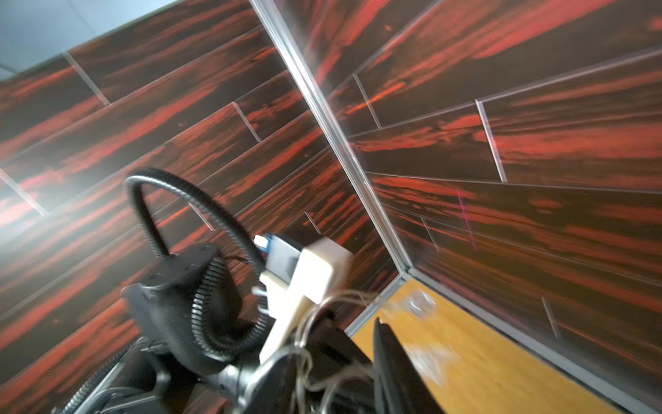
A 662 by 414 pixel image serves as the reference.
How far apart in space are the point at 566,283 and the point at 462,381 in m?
0.298

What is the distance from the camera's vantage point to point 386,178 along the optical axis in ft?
2.001

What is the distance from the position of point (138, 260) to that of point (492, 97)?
0.779 m

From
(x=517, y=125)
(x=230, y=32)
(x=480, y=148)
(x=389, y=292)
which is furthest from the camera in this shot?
(x=389, y=292)

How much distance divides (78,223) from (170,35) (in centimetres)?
45.6

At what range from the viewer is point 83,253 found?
1.751 feet

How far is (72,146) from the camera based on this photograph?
1.654 feet

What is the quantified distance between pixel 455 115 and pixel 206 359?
1.244ft

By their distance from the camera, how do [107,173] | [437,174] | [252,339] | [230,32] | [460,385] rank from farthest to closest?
[230,32] > [107,173] > [460,385] > [437,174] > [252,339]

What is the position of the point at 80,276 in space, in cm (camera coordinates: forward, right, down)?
(53.7, -59.4, 15.3)

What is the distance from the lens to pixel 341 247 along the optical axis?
15.4 centimetres

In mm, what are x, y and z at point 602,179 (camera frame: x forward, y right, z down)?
(227, 263, -24)

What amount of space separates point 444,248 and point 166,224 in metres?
0.702

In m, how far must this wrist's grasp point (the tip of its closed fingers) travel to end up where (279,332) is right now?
0.079

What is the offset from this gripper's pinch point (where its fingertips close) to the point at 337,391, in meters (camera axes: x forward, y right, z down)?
(0.054, 0.001, 0.061)

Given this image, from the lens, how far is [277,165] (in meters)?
0.673

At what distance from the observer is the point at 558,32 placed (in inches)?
7.58

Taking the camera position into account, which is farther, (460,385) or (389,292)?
(389,292)

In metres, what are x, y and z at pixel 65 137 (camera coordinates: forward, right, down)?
(0.498, -0.583, -0.136)

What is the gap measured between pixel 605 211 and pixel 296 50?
2.158 ft

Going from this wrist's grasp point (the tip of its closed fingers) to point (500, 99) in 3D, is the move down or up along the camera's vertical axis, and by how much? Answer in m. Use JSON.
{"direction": "up", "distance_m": 0.162}

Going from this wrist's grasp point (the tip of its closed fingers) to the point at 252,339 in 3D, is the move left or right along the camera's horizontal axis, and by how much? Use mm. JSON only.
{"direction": "left", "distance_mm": 66}

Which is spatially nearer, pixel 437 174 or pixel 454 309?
pixel 437 174

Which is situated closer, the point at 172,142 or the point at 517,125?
the point at 517,125

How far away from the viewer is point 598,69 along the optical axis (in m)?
0.186

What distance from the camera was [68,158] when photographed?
1.654ft

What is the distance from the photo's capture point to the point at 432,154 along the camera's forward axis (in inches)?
15.99
